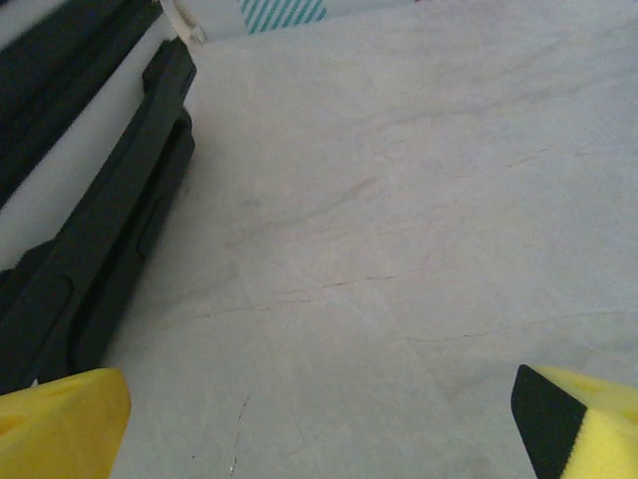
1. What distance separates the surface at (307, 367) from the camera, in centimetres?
I'd say 17 cm.
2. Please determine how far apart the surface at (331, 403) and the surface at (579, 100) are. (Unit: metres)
Somewhere around 0.23 m.
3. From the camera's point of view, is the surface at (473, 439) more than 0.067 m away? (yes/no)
Yes.
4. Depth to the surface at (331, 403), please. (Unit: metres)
I'd say 0.16 m.
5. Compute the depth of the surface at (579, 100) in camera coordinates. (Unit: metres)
It's 0.24 m away.
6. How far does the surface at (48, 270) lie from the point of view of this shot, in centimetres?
The camera is 13 cm from the surface at (48, 270).
